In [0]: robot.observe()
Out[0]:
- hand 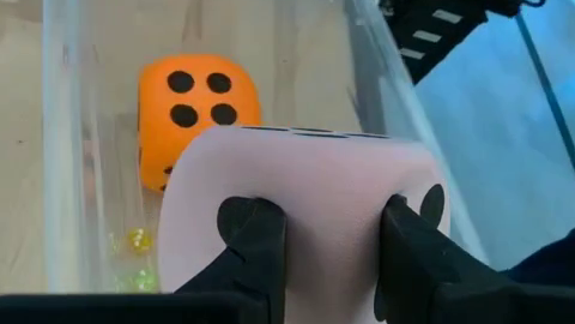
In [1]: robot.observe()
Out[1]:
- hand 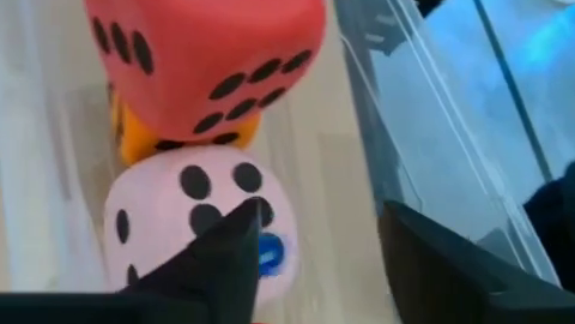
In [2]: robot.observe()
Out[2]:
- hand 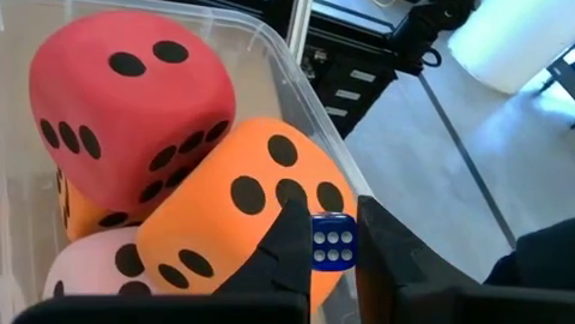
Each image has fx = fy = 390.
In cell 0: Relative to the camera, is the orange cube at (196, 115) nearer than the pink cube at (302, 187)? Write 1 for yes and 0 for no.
0

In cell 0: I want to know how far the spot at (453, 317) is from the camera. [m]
about 0.056 meters

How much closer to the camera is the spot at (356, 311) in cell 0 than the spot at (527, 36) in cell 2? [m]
2.454 meters

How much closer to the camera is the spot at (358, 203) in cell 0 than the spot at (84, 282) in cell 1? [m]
0.137 meters

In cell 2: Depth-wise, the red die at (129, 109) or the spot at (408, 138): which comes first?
the red die at (129, 109)

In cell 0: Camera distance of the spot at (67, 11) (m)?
about 0.184 meters

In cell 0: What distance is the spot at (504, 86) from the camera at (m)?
about 1.673 meters

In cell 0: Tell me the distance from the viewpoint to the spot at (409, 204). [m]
about 0.108 meters

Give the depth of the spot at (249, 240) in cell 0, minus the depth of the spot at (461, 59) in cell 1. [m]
-1.784 meters

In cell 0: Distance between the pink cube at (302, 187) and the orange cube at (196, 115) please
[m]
about 0.161 meters

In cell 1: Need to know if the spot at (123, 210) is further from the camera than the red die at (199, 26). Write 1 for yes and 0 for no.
1

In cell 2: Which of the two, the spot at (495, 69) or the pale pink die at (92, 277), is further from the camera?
the spot at (495, 69)

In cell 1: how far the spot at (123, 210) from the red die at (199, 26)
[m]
about 0.104 meters

